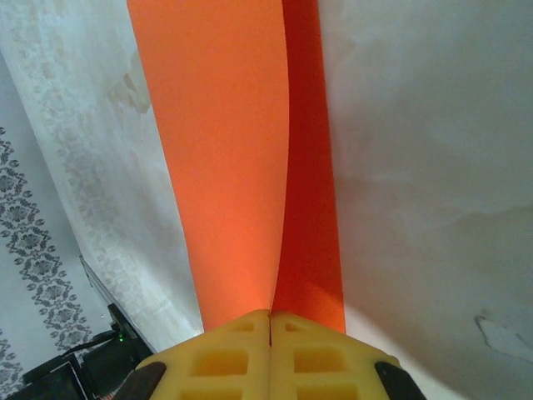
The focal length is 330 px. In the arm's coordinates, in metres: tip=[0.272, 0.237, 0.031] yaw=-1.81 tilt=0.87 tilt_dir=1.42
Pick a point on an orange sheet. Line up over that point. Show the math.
Orange sheet: pixel (221, 79)
Where the gripper would land: (307, 300)
Offset right in the image ≈ -0.044 m
Offset up in the image ≈ 0.060 m
Image right, in the arm's axes = (cos(yaw), sin(yaw)) = (cos(-1.81), sin(-1.81)) = (-0.237, -0.972)
Image up, in the arm's axes = (-sin(yaw), cos(yaw)) = (0.972, -0.237)
Move = offset right × image right + offset up × image up = -0.044 × (-0.237, -0.972) + 0.060 × (0.972, -0.237) = (0.069, 0.029) m
Target = tip + move = (0.272, 0.237) + (0.069, 0.029) = (0.341, 0.266) m
Length of the move = √(0.069² + 0.029²) = 0.075 m
Already lined up (within 0.02 m)? 0.075 ≥ 0.02, so no
